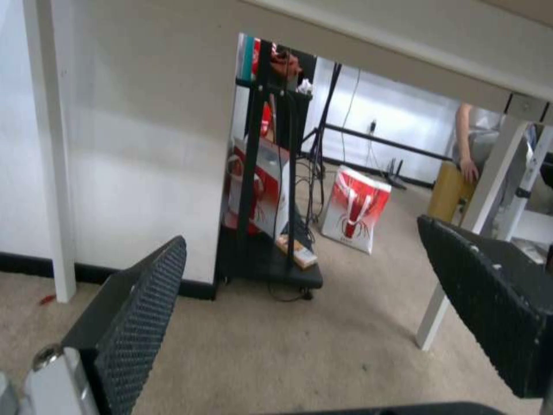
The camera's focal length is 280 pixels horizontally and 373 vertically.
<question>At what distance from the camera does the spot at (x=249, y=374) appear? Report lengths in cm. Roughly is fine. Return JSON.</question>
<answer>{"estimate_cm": 76}</answer>
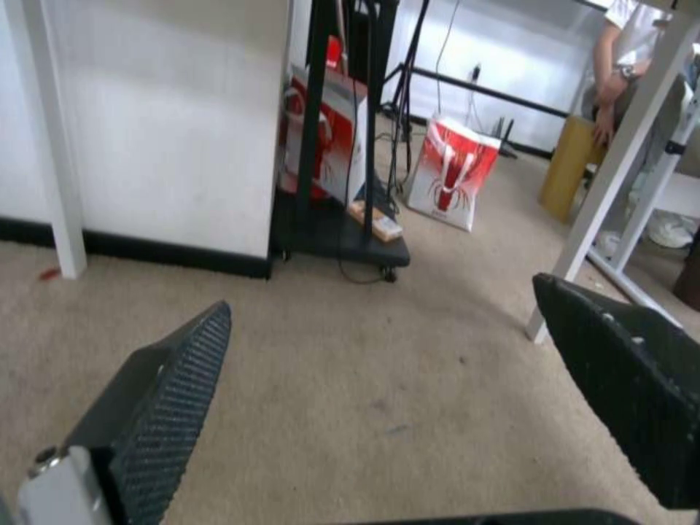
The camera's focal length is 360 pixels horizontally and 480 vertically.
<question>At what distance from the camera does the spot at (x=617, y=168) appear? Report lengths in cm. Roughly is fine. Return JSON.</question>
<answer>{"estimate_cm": 80}</answer>
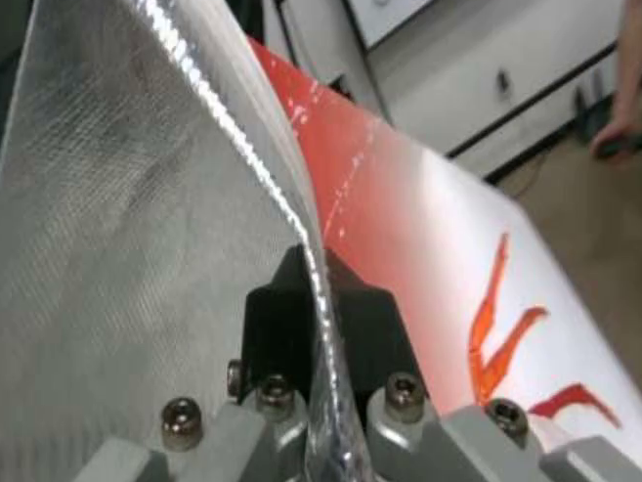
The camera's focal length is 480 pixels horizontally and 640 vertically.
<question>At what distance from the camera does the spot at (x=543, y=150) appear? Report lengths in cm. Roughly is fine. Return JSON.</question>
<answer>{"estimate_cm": 274}</answer>
